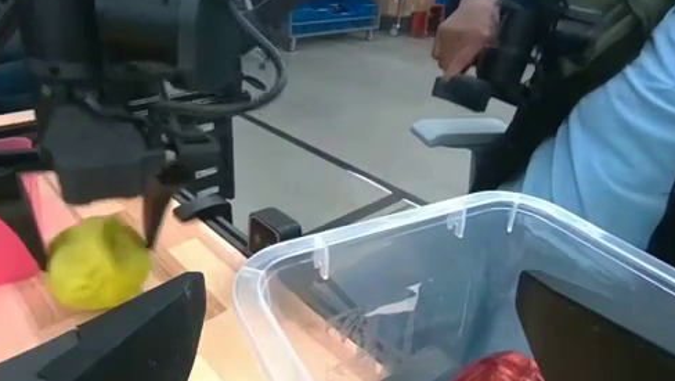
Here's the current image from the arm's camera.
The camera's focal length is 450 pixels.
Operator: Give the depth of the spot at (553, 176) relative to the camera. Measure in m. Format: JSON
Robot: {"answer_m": 0.609}
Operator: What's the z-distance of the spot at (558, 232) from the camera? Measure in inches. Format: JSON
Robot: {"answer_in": 9.6}
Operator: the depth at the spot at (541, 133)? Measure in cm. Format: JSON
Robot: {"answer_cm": 62.4}
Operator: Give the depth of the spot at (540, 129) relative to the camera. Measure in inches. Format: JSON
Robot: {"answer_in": 24.4}
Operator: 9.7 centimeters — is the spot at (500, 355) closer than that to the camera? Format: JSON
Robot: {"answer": false}
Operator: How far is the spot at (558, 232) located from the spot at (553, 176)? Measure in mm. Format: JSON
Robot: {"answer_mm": 405}
